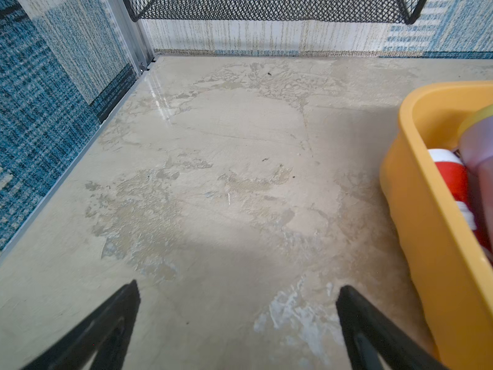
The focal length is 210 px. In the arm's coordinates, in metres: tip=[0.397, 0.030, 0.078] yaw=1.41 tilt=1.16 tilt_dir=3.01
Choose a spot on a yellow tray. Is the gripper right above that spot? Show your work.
Yellow tray: pixel (482, 338)
Spot straight below the gripper: (246, 318)
Offset right in the picture ≈ 0.098 m
Offset up in the picture ≈ -0.015 m
Picture right, in the arm's axes = (cos(yaw), sin(yaw)) = (cos(1.41), sin(1.41)) = (0.160, 0.987)
Picture up, in the arm's axes = (-sin(yaw), cos(yaw)) = (-0.987, 0.160)
Move = offset right * picture right + offset up * picture up = 0.098 * (0.160, 0.987) + (-0.015) * (-0.987, 0.160) = (0.030, 0.094) m
Target = tip + move = (0.397, 0.030) + (0.030, 0.094) = (0.427, 0.124) m
Length of the move = sqrt(0.030^2 + 0.094^2) = 0.099 m
Lined up (within 0.02 m)? 0.099 >= 0.02, so no
